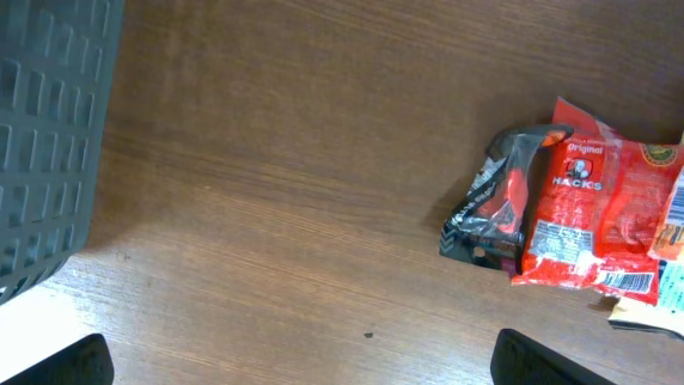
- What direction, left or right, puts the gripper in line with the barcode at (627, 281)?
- I'm going with right.
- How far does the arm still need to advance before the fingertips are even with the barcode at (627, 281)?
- That'd be 193 mm.
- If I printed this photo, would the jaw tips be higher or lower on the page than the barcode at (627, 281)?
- The jaw tips are lower in the photo.
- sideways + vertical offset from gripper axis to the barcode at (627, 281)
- It's 268 mm to the right and 117 mm down in the gripper's frame.
